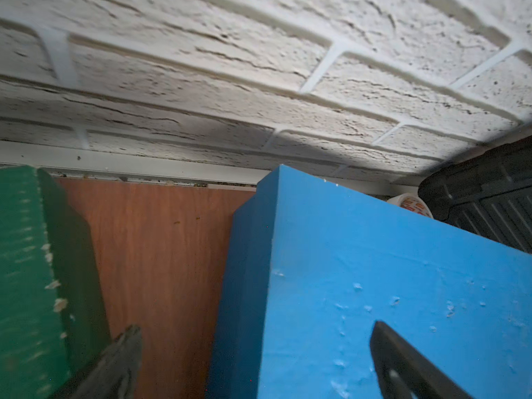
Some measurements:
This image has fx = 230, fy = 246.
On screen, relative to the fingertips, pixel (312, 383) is lower.
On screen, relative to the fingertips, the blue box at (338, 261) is higher.
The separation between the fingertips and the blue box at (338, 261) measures 9 centimetres.
